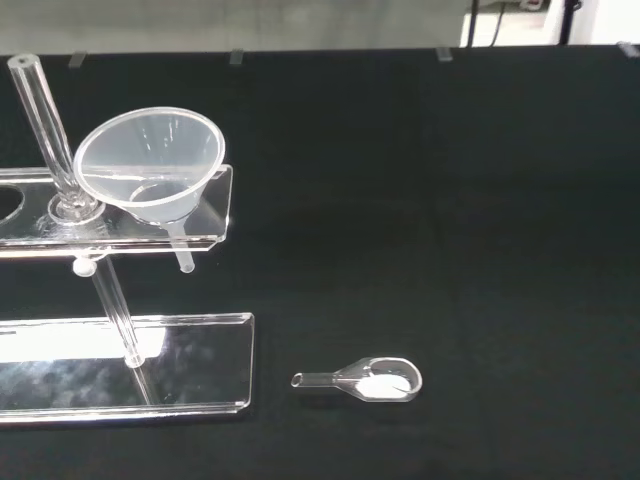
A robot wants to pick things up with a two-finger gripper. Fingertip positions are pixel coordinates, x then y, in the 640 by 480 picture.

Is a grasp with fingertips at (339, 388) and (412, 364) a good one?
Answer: No

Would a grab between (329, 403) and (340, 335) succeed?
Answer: No

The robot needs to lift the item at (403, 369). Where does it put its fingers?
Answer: [[374, 399], [380, 355]]

